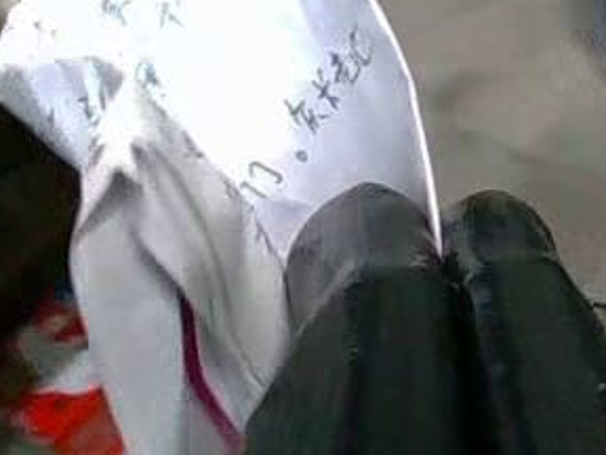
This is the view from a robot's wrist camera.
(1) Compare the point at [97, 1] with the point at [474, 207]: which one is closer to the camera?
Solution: Should be the point at [474, 207].
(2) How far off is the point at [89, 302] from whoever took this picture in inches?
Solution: Somewhere near 4.0 inches.
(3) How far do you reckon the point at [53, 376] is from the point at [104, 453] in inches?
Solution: About 3.9 inches, straight-line.
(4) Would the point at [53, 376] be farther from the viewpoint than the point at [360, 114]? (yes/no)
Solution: Yes
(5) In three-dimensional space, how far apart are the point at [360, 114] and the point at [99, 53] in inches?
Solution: Around 1.5 inches.
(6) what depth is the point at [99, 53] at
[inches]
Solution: Looks like 4.8 inches.
